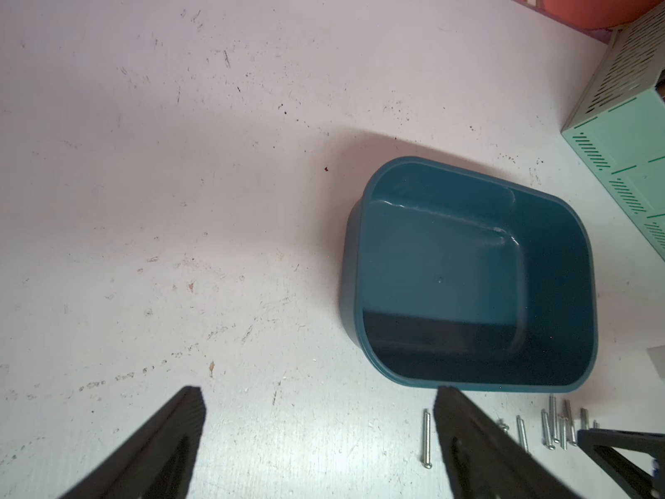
The range from the camera to point (232, 180) is 24.1 cm.
From the camera's viewpoint, the closer of point (441, 334) and point (227, 477) is point (227, 477).
From the lens, point (212, 44) is about 25.1 cm away.
Measured in 3D, the distance from point (232, 180) to point (227, 477) is 22.3 cm.
The depth at point (170, 35) is 23.9 cm.
From the lens, point (304, 90) is about 27.6 cm away.
From point (304, 90) to point (212, 44) it is 9.3 cm.
